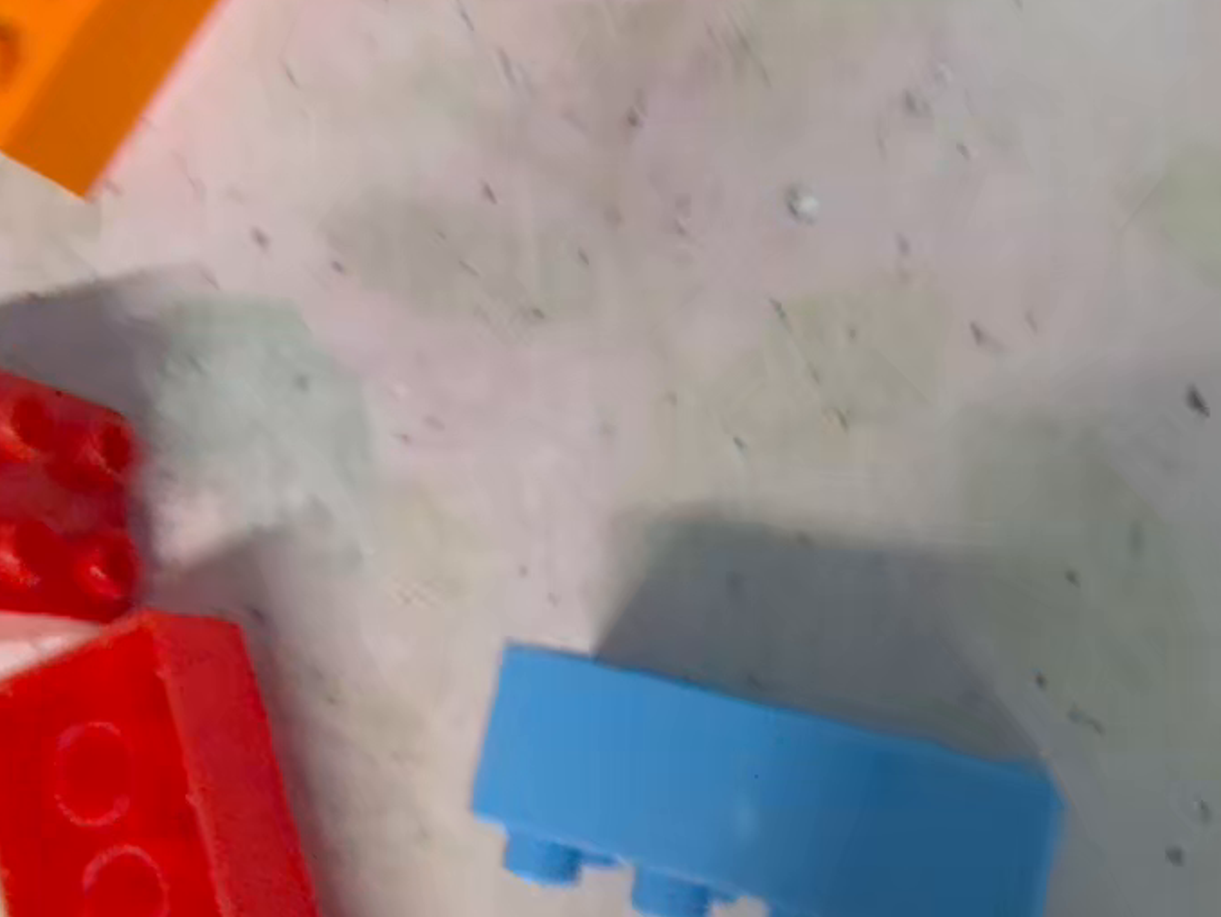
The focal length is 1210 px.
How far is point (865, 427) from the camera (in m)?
0.166
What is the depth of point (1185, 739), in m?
0.153
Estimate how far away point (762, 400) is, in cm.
17.0
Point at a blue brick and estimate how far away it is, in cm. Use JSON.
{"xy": [877, 833], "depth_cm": 12.9}
